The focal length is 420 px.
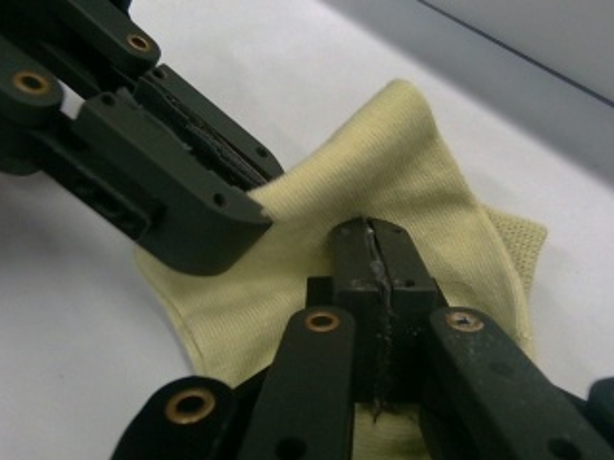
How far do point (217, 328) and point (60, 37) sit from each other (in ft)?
0.257

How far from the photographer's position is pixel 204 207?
8.0 centimetres

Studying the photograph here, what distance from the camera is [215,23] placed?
19.7cm

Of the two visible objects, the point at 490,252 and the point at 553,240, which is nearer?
the point at 490,252

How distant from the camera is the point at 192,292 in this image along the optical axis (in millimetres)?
111

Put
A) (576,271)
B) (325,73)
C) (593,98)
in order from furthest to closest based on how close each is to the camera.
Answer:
1. (325,73)
2. (593,98)
3. (576,271)

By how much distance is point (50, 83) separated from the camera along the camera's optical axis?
7.7 centimetres

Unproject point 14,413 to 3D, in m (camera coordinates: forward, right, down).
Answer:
(0.115, -0.078, 0.049)

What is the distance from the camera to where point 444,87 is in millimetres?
155

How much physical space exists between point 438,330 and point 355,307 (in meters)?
0.014

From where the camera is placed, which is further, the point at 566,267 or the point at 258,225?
the point at 566,267

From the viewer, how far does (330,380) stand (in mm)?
52

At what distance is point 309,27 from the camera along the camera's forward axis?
0.610 ft

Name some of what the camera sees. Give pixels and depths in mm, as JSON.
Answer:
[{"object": "cloth", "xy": [409, 152], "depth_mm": 81}]

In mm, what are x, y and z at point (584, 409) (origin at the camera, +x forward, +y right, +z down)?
(52, 36, 23)

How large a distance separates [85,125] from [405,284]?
6.3 centimetres

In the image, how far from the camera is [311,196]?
0.081 meters
